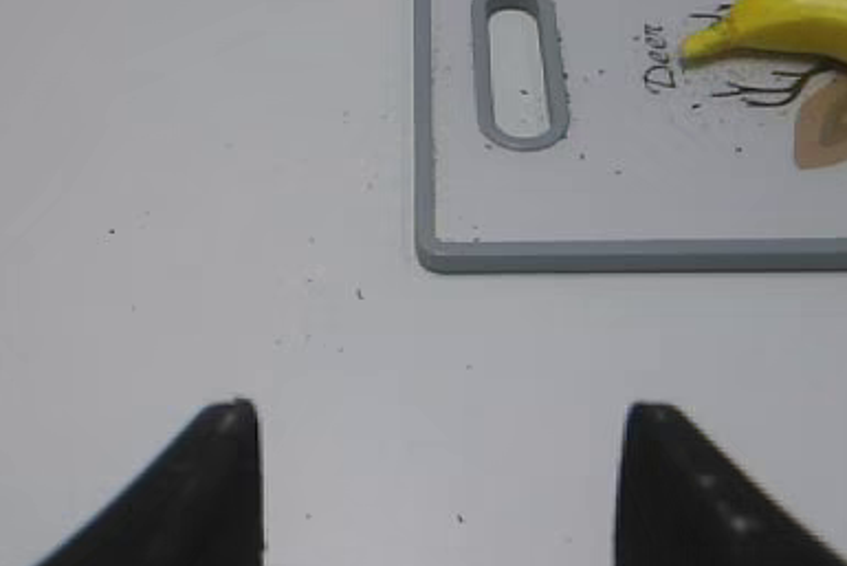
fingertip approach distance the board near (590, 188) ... 32 centimetres
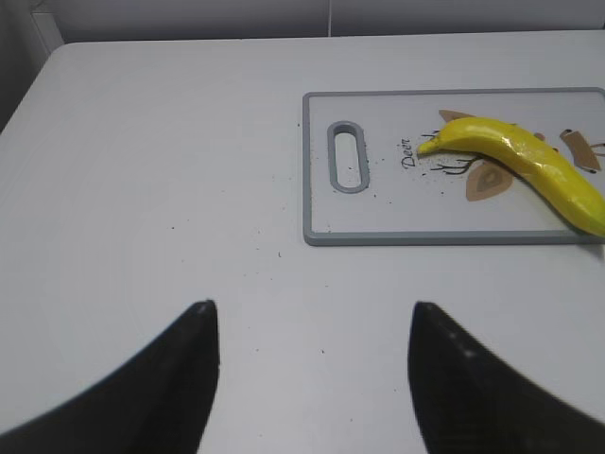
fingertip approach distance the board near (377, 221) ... 30 centimetres
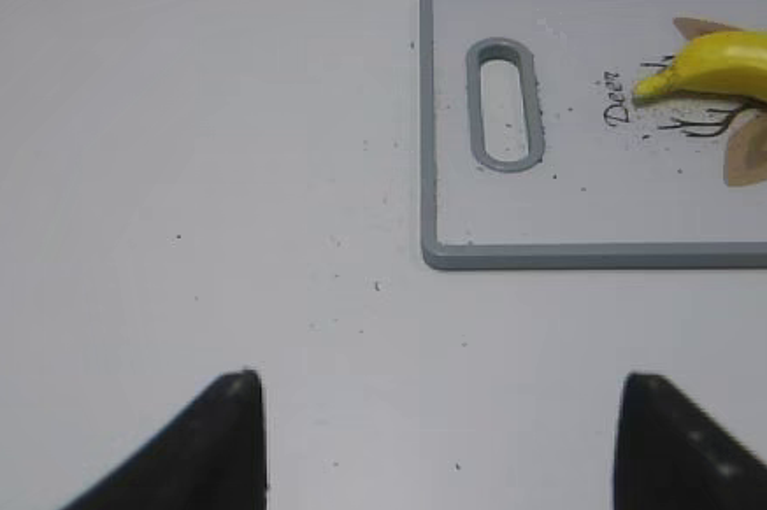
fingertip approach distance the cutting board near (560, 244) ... 29 centimetres
